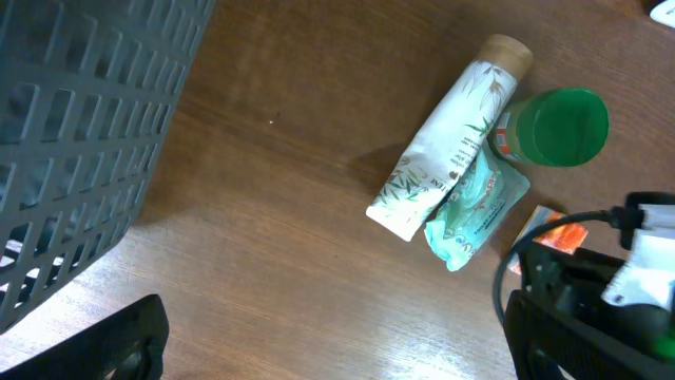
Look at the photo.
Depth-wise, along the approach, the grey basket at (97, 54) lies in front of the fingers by 11.8 centimeters.
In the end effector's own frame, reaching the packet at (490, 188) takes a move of 14.5 centimeters right, 6.8 centimeters down and 22.1 centimeters forward.
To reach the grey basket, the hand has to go left.
